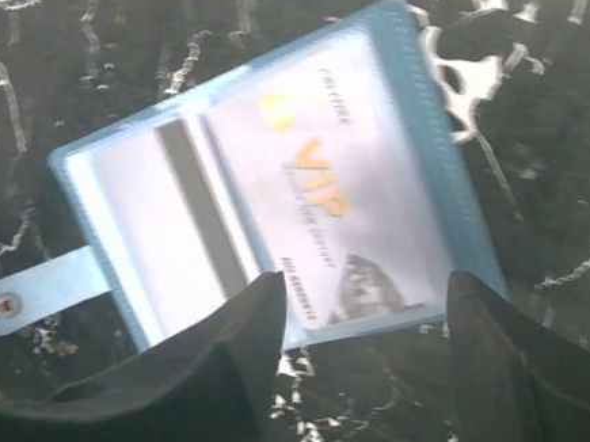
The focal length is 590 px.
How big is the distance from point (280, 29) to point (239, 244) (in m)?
0.081

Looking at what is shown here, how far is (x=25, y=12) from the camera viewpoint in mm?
243

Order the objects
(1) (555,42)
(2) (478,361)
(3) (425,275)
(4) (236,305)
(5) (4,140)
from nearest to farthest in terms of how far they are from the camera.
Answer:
(2) (478,361)
(4) (236,305)
(1) (555,42)
(3) (425,275)
(5) (4,140)

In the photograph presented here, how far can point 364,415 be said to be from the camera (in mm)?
230

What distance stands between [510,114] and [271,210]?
0.300 feet

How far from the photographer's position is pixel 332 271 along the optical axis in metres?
0.214

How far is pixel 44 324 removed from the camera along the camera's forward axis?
0.299 m

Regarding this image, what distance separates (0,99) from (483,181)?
204mm

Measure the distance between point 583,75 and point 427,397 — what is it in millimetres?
126

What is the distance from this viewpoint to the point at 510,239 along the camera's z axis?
0.597ft

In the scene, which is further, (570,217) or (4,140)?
(4,140)

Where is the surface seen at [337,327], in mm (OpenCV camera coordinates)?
(16, 40, 221)

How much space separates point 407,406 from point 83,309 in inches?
6.06

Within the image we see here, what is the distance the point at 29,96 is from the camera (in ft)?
0.840

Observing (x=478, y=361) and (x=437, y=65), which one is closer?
(x=478, y=361)

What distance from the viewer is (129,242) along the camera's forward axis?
253 mm

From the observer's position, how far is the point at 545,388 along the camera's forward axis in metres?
0.068

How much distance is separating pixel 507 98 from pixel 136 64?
13.7cm

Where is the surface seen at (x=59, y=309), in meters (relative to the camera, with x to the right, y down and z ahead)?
(-0.107, 0.041, 0.287)

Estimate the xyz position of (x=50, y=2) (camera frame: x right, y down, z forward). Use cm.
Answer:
(-9.2, -8.4, 23.6)

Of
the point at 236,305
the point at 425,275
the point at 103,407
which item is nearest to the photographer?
the point at 103,407

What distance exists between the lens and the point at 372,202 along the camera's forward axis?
0.200m
